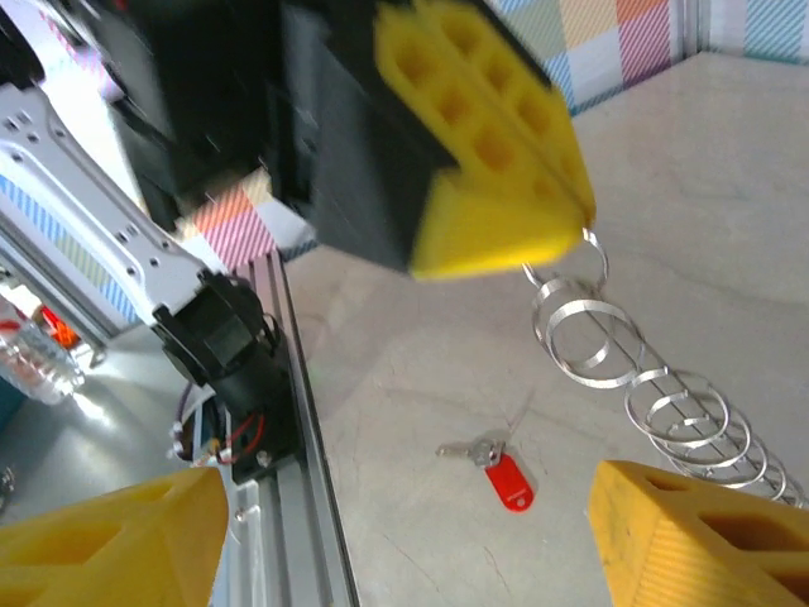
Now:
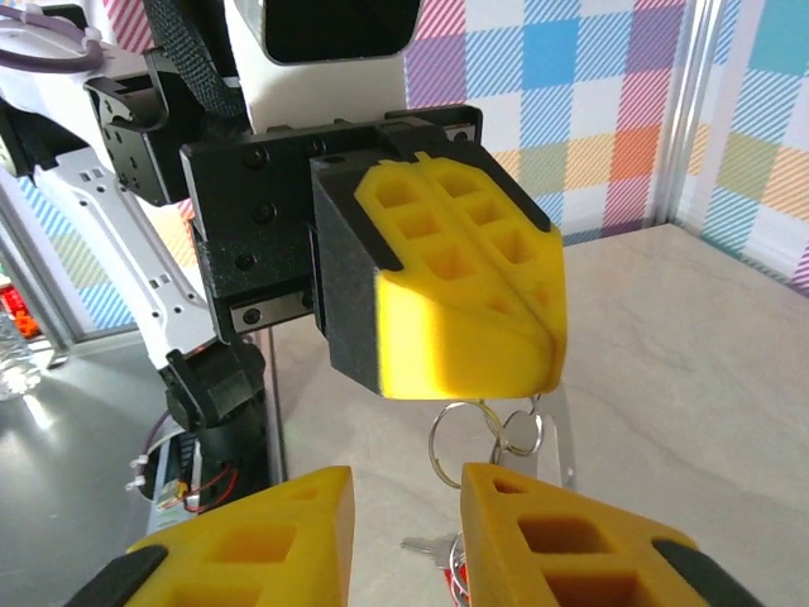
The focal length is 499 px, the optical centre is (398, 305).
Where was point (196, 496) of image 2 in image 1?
[229, 449]
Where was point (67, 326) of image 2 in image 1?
[100, 326]
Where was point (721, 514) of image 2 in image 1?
[807, 342]
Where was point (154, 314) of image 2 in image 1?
[130, 271]
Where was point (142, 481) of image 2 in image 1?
[179, 446]
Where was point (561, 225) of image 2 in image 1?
[573, 93]
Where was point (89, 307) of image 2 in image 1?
[114, 304]
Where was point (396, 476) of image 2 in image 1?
[424, 386]
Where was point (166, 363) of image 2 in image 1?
[154, 321]
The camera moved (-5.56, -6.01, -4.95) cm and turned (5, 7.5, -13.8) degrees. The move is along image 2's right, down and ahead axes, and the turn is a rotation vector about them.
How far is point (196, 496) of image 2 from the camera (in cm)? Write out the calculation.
In image 1: (229, 449)
Lens distortion: small
With the camera's turn undone = (229, 449) rotated by (-5, -7.5, 13.8) degrees = (109, 450)
Disparity in x = 109 − 196 = -87 px
Pixels from centre = 109 − 398 = -289 px
Depth = (focal length × move right − pixels from centre × move ahead) ÷ disparity = (499 × (-5.56) − (-289) × (-4.95)) ÷ (-87) = (-2774.44 − 1430.55) ÷ (-87) = -4204.99 ÷ (-87) = 48.3 cm
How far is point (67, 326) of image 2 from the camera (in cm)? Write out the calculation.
In image 1: (100, 326)
Lens distortion: small
With the camera's turn undone = (100, 326) rotated by (-5, -7.5, 13.8) degrees = (2, 286)
Disparity in x = 2 − 67 = -65 px
Pixels from centre = 2 − 398 = -396 px
Depth = (focal length × move right − pixels from centre × move ahead) ÷ disparity = (499 × (-5.56) − (-396) × (-4.95)) ÷ (-65) = (-2774.44 − 1960.2) ÷ (-65) = -4734.64 ÷ (-65) = 72.8 cm
